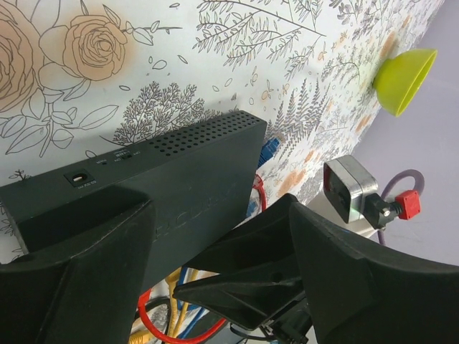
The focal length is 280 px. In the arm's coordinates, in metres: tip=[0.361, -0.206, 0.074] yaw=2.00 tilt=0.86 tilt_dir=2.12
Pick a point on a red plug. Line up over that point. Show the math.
Red plug: at (409, 200)
Spot straight below the gripper: (183, 182)
Gap right in the image ≈ 0.114 m
Gap up in the image ≈ -0.035 m
Image right, in the arm's axes = (cos(yaw), sin(yaw)) = (cos(2.00), sin(2.00)) = (-0.416, 0.909)
Image up, in the arm's axes = (-sin(yaw), cos(yaw)) = (-0.909, -0.416)
Move = gap right × image right + gap up × image up = 0.114 × (-0.416, 0.909) + (-0.035) × (-0.909, -0.416) = (-0.016, 0.118) m
Goal = tip + move = (0.361, -0.206) + (-0.016, 0.118) = (0.345, -0.088) m
Length of the move = √((-0.016)² + 0.118²) = 0.119 m
Lined up to begin with (within 0.02 m)? 0.119 ≥ 0.02, so no
